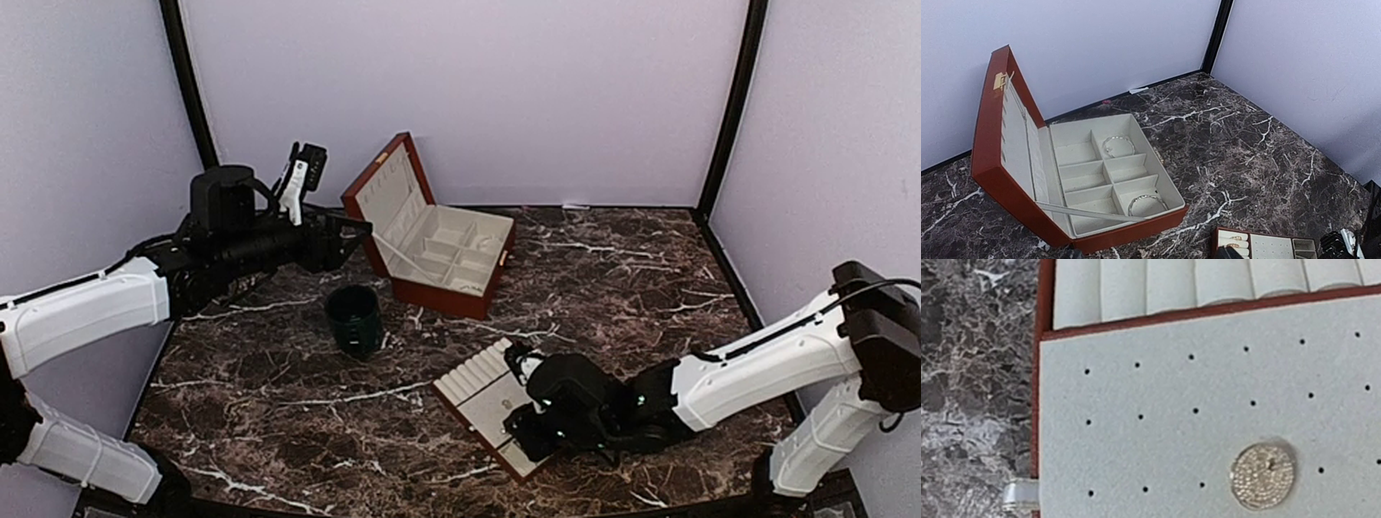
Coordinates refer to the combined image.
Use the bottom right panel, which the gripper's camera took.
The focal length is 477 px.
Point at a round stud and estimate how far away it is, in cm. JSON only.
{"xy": [1264, 475], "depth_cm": 11.2}
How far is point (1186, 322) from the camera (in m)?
0.13
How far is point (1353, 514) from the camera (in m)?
0.11
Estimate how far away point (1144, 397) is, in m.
0.12
